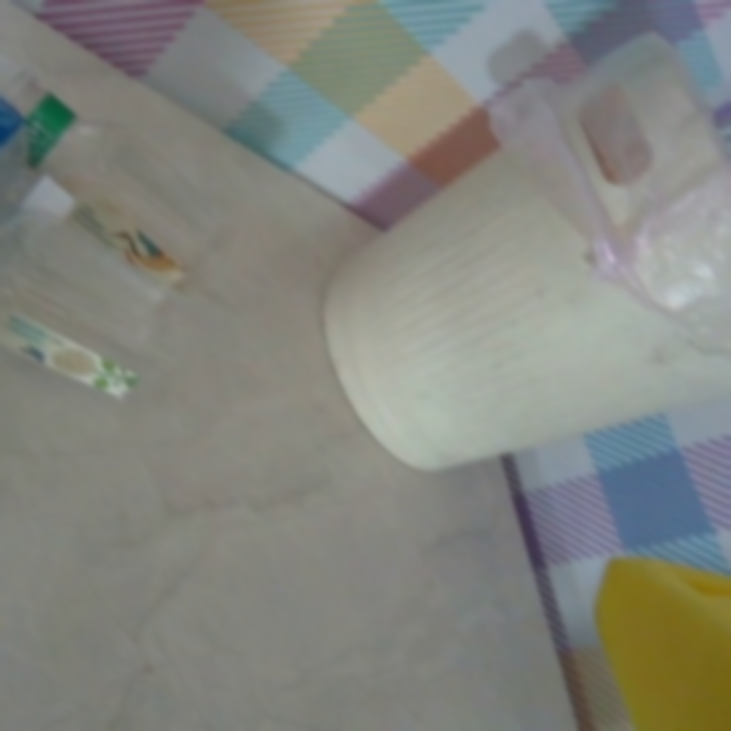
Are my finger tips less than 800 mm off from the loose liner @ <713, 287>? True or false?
True.
